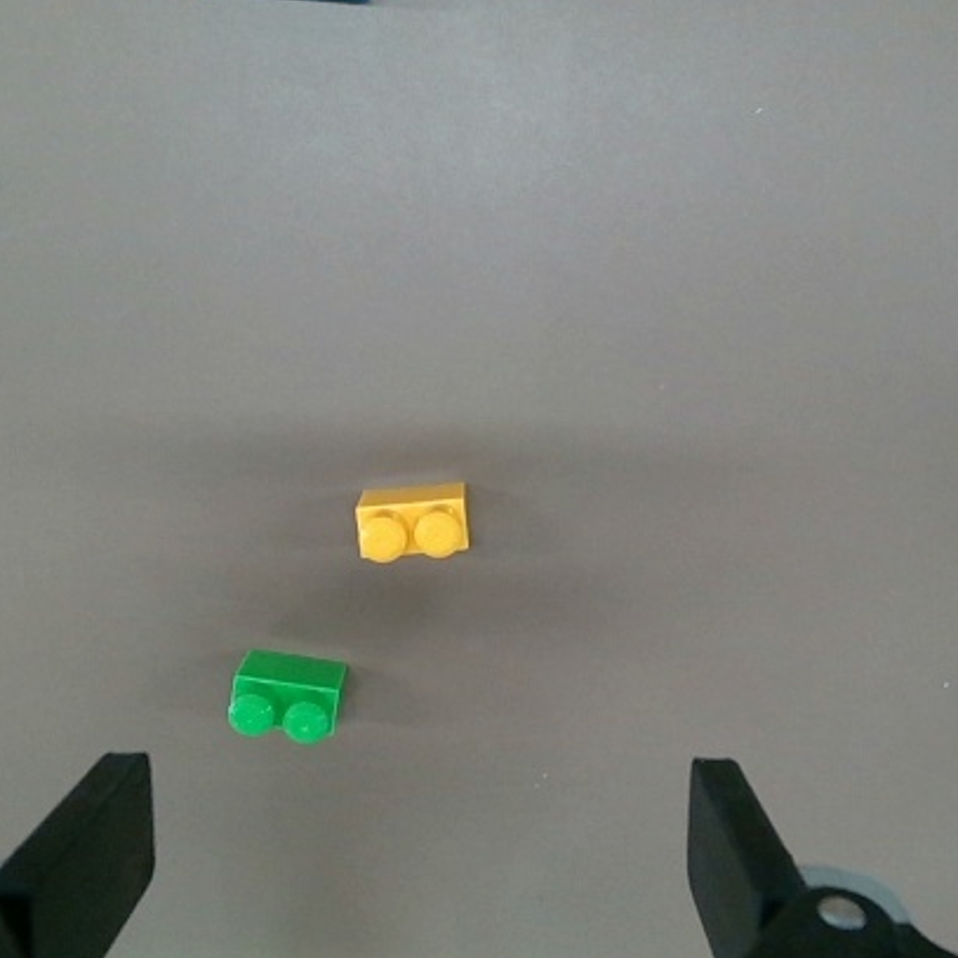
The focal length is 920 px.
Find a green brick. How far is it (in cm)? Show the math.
Location: (283, 693)
Edges: (234, 689), (337, 705)
Span in pixels = √((337 - 234)² + (705 - 689)²) = 104 px
Real span ≈ 6.0 cm
Depth = focal length × real span / span in pixels = 920 × 6.0 / 104 = 53.1 cm
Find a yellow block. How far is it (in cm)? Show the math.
Location: (406, 519)
Edges: (359, 527), (467, 518)
Span in pixels = √((467 - 359)² + (527 - 518)²) = 108 px
Real span ≈ 6.0 cm
Depth = focal length × real span / span in pixels = 920 × 6.0 / 108 = 51.1 cm
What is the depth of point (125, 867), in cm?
13.9
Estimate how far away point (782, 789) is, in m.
0.599
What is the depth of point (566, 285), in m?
0.532
